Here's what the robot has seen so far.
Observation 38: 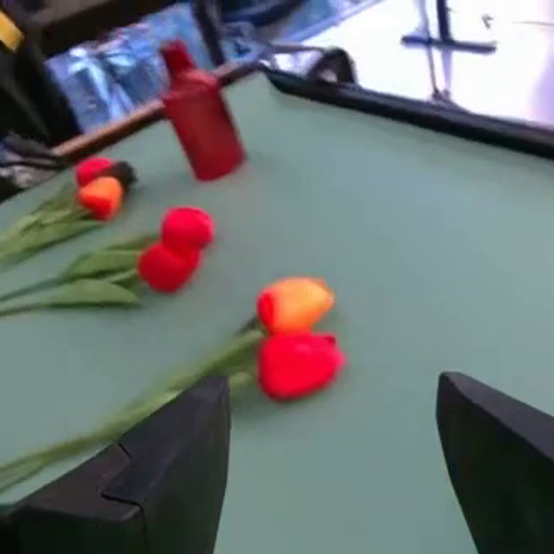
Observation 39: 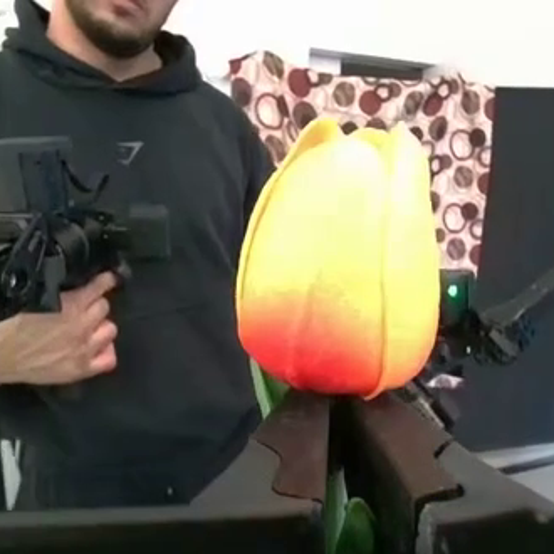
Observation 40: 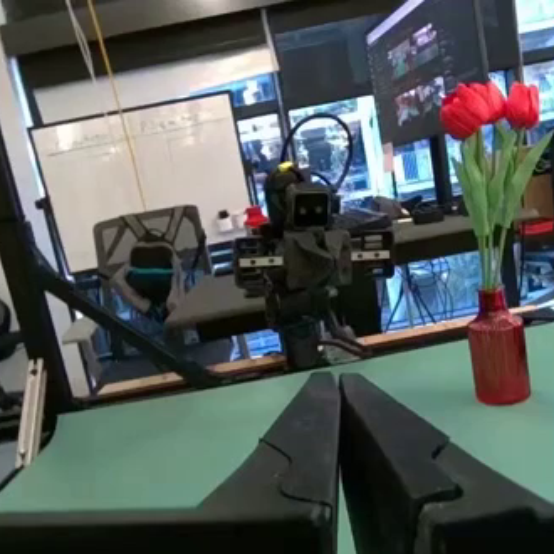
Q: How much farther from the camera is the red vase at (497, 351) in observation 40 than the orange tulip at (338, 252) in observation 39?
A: 497 millimetres
